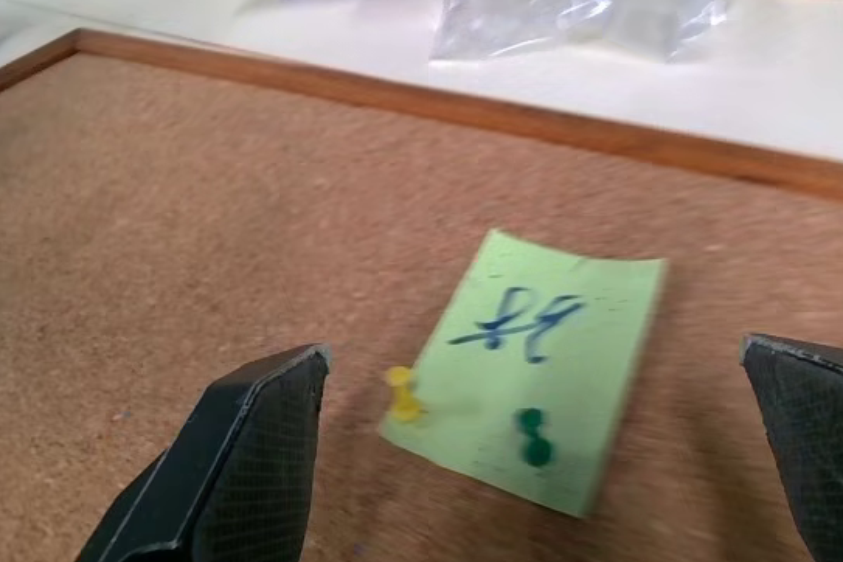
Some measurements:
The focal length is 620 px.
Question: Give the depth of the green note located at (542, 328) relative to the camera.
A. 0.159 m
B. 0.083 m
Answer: A.

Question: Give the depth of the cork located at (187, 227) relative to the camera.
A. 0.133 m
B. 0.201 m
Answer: B.

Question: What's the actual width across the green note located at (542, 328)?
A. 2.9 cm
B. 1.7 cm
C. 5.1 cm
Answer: C.

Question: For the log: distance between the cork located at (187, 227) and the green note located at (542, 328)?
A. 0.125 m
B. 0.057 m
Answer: A.

